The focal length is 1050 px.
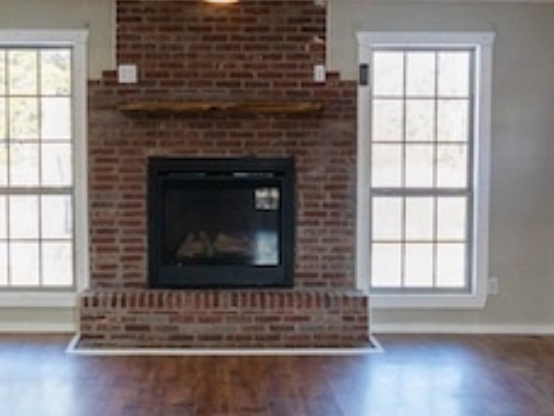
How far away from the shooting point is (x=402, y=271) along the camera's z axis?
7680mm

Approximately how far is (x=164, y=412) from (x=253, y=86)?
2740 mm

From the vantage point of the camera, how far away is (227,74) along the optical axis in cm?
727

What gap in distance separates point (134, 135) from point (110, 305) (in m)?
1.20

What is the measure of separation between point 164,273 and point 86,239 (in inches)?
23.6

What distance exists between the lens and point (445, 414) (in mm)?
5430

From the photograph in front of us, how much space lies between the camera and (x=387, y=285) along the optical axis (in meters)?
7.66

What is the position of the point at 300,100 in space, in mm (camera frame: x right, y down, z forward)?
(155, -738, 7308)

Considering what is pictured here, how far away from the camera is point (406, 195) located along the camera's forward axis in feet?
25.0

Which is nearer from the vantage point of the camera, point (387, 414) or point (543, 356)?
point (387, 414)

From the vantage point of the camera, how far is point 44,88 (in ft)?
24.2

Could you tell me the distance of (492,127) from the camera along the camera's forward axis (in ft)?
24.7

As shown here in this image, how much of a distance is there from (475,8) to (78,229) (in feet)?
10.4

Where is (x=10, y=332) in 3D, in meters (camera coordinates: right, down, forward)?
(-1.89, 0.88, 7.36)

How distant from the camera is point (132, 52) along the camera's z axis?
723 centimetres

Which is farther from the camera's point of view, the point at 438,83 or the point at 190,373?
the point at 438,83

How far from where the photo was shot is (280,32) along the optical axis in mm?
7296

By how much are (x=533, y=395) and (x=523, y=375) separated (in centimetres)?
47

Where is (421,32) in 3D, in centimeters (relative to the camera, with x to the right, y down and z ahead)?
(100, -122, 744)

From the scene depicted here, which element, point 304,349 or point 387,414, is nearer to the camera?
point 387,414

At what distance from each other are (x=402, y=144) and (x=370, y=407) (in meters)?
2.58
